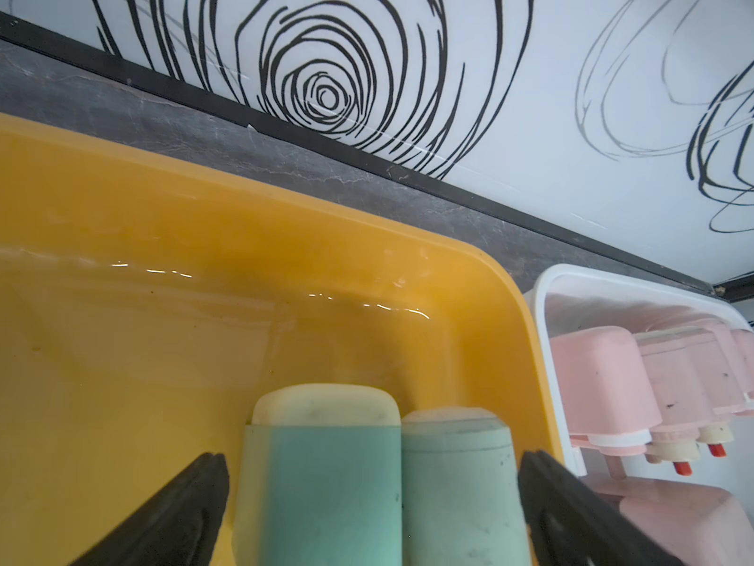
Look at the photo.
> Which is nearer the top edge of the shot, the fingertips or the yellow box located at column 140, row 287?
The yellow box located at column 140, row 287.
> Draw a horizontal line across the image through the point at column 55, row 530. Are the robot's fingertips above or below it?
Above.
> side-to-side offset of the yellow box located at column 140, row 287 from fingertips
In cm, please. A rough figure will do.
13 cm to the left.
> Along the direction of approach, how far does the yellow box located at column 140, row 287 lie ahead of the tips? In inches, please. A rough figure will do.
4 in.
